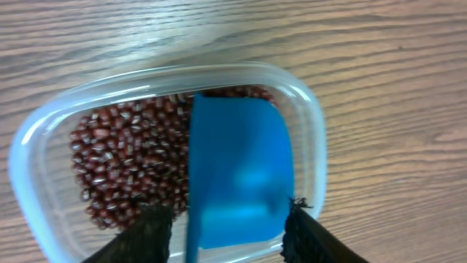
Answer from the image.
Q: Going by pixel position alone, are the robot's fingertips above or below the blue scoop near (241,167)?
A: Below
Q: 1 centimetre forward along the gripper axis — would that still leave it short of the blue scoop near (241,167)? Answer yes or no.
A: Yes
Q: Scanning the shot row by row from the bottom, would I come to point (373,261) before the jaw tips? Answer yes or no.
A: Yes
